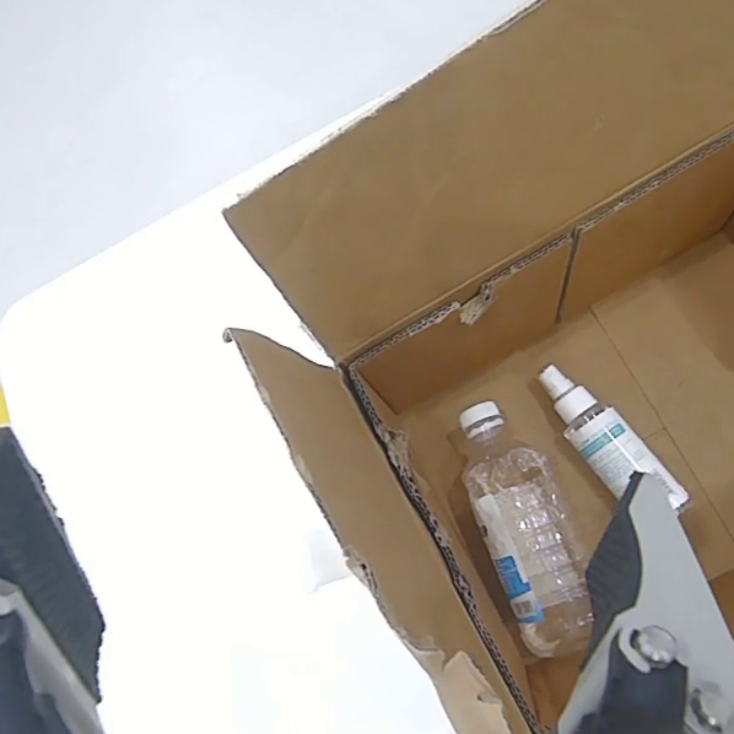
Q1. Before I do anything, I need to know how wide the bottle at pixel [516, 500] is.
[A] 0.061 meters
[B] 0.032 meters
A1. [A] 0.061 meters

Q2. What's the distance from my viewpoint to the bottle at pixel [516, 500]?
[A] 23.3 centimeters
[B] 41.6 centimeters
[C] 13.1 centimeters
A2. [B] 41.6 centimeters

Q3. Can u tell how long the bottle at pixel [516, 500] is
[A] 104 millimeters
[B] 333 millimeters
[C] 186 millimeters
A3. [C] 186 millimeters

